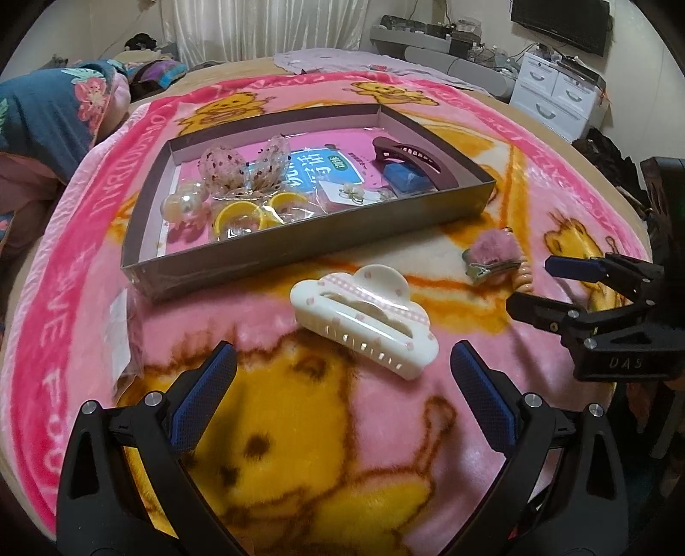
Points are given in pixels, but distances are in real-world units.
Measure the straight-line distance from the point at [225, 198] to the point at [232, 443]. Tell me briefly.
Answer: 16.8 cm
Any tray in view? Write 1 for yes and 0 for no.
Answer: 1
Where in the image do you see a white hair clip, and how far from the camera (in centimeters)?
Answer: [364, 318], 12.0 cm
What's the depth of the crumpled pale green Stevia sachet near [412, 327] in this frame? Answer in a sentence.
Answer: I can't see the crumpled pale green Stevia sachet here.
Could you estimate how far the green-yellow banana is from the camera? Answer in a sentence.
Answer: I can't tell, because I don't see any green-yellow banana.
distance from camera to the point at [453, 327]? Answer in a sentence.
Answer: The depth is 14.9 cm.
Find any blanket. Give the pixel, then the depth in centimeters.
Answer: [385, 449], 10.4 cm
